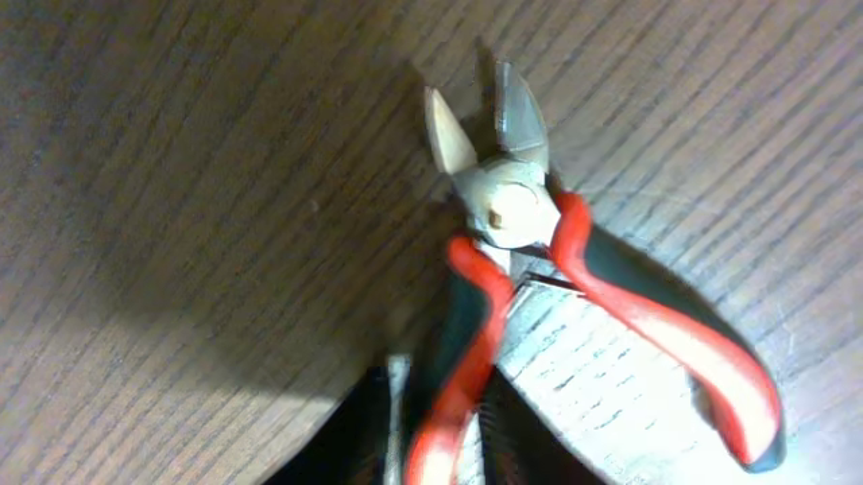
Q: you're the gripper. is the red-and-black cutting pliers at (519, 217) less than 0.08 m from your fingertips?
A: Yes
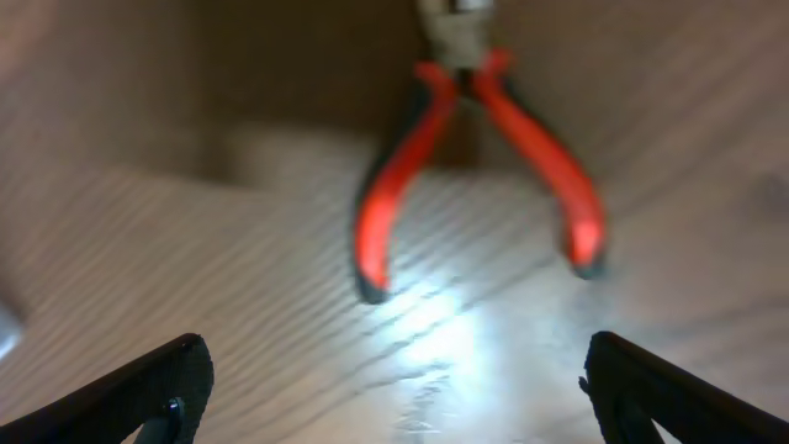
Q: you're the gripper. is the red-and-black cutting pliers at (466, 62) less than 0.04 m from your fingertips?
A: No
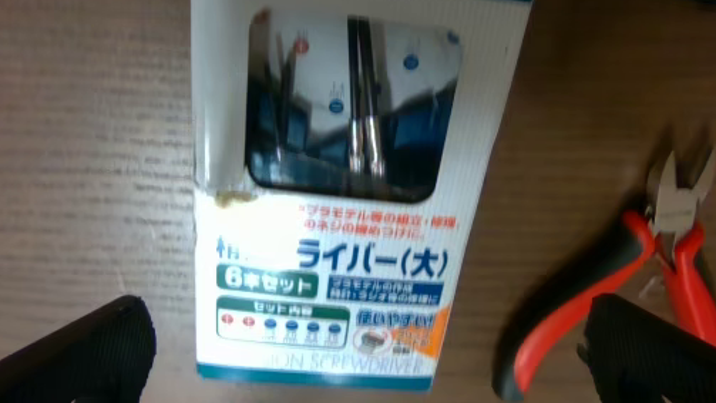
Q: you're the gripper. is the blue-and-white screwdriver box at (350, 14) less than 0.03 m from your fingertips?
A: No
